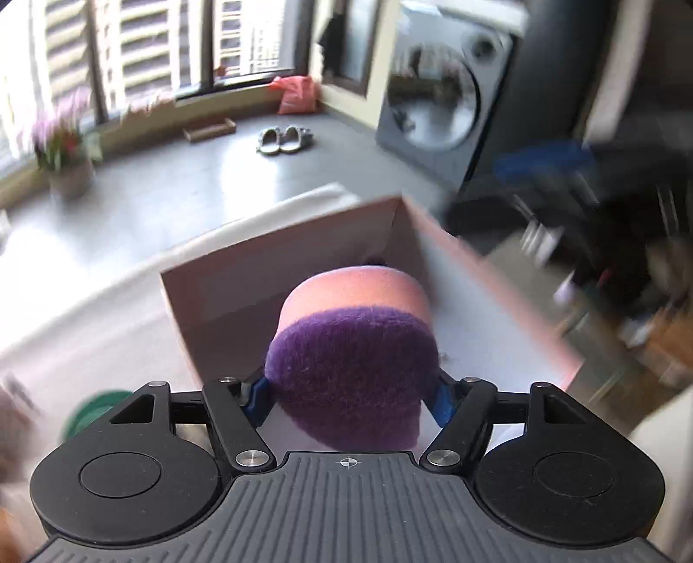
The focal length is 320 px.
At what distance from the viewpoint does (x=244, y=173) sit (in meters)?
1.339

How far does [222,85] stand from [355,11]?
88.4 cm

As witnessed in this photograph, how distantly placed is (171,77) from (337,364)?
2.022m

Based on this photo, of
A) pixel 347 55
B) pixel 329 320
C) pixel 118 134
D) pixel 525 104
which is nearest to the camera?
pixel 329 320

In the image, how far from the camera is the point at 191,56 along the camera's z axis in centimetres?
133.6

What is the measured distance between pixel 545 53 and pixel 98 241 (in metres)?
1.859

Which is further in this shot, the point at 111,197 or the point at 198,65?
the point at 198,65

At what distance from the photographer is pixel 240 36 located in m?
1.446

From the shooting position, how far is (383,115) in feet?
5.043

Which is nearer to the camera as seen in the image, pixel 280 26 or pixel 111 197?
pixel 111 197

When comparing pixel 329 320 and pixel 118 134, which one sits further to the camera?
pixel 118 134

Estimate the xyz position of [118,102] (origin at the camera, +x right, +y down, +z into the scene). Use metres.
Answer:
(-1.293, -1.013, 1.223)

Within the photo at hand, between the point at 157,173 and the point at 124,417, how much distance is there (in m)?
1.606

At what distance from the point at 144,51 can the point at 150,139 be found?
1.774ft

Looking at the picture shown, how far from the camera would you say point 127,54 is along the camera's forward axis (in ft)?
3.490

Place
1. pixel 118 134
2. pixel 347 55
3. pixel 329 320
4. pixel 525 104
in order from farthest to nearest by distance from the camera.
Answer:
pixel 347 55, pixel 118 134, pixel 525 104, pixel 329 320

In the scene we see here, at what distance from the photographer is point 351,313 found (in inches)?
4.04

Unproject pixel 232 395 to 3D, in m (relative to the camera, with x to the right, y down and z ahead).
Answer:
(-0.038, 0.036, 0.093)

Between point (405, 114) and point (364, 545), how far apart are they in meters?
1.671

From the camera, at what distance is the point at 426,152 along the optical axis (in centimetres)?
145.0

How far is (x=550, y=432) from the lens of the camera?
0.061 metres

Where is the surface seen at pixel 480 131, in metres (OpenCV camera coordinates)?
(0.554, -0.644, 1.169)

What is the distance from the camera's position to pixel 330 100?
5.881ft
